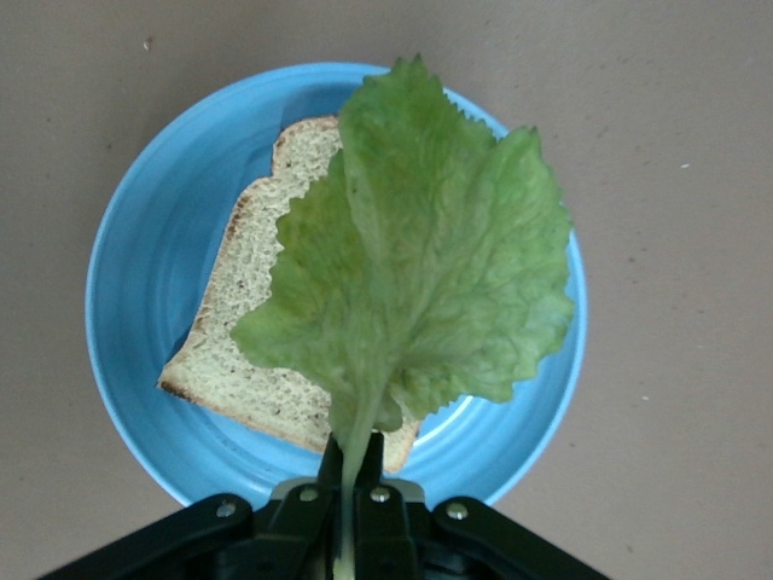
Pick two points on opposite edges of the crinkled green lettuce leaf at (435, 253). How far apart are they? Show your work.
Actual span ≈ 10.1 cm
Edges: (331, 426), (506, 136)
Span in the image = √((506 - 331)² + (426 - 136)²) = 339 px
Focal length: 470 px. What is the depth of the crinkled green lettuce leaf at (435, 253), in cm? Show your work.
Depth = focal length × actual span / span in the image = 470 × 10.1 / 339 = 14.0 cm
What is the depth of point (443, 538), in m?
0.106
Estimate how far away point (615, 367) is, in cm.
21.8
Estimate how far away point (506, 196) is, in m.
0.136
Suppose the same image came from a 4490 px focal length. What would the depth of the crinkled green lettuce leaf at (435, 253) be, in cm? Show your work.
Depth = focal length × actual span / span in the image = 4490 × 10.1 / 339 = 133.8 cm
